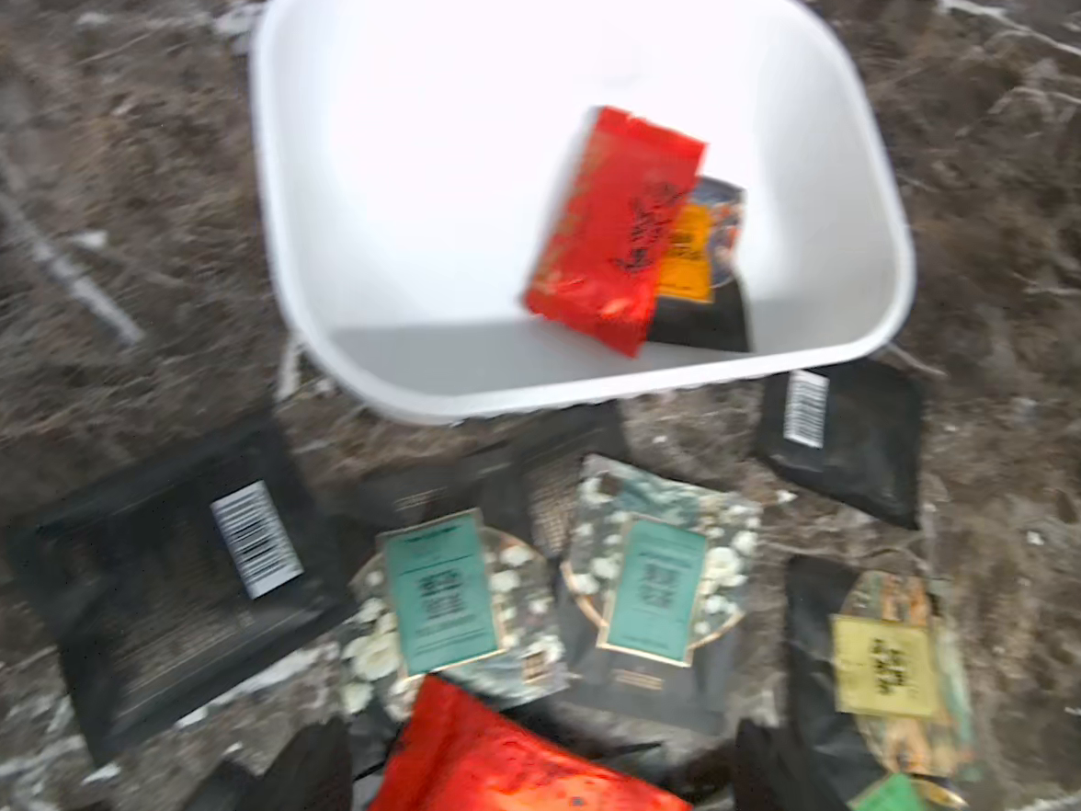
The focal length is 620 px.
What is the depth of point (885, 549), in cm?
29.5
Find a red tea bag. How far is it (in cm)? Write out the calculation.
Location: (594, 288)
Edge pixels: (579, 331), (660, 127)
Span in pixels = √((660 − 579)² + (331 − 127)²) = 219 px
True span ≈ 10.1 cm
Depth = focal length × true span ÷ span in pixels = 620 × 10.1 ÷ 219 = 28.6 cm
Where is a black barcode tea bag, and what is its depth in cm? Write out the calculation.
Location: (177, 571)
Edge pixels: (127, 469), (232, 687)
Span in pixels = √((232 − 127)² + (687 − 469)²) = 242 px
True span ≈ 7.9 cm
Depth = focal length × true span ÷ span in pixels = 620 × 7.9 ÷ 242 = 20.2 cm
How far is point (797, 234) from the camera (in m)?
0.291
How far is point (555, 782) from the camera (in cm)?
20.9
